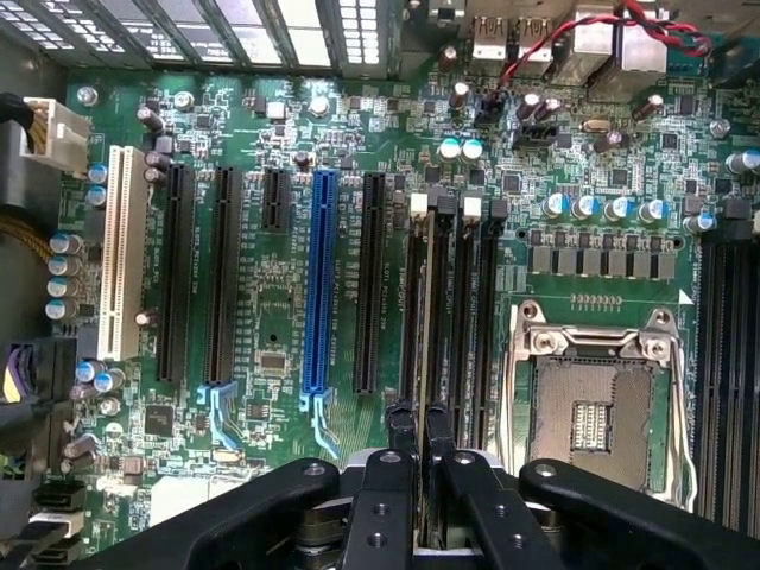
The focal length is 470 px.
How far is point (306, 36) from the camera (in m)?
0.17
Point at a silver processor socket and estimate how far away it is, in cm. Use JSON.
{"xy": [590, 415], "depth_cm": 19.4}
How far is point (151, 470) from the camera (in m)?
0.20
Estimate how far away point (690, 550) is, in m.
0.07
